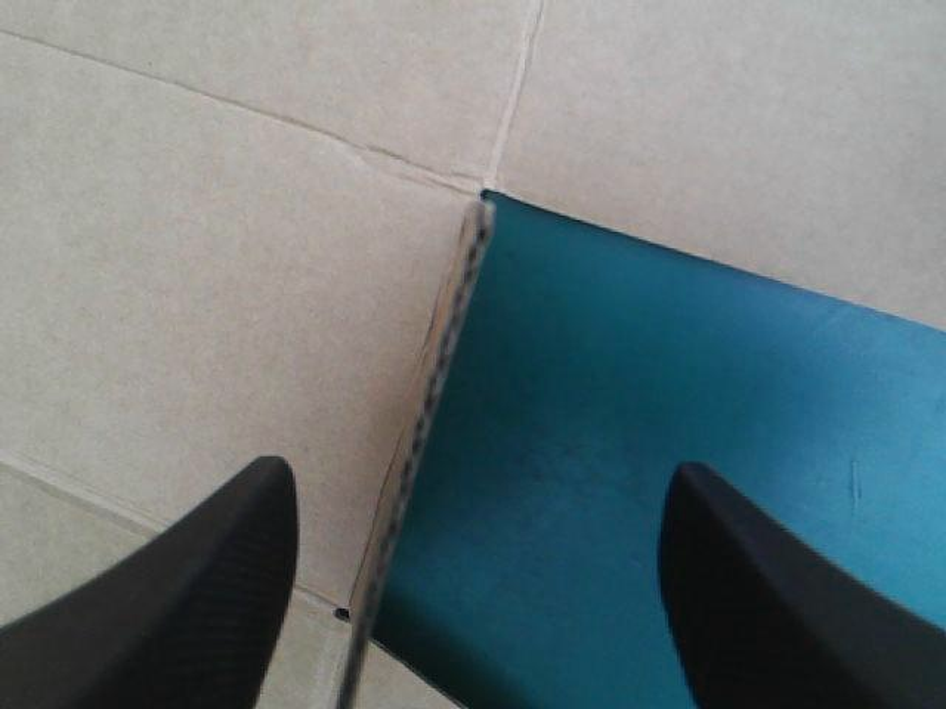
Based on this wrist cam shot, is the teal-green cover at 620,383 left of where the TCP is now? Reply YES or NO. NO.
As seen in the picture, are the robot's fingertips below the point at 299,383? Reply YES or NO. YES.
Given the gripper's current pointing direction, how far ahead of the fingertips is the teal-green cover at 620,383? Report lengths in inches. 1.4 in along the approach axis.
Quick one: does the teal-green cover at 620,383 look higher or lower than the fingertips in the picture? The teal-green cover at 620,383 is higher in the picture.
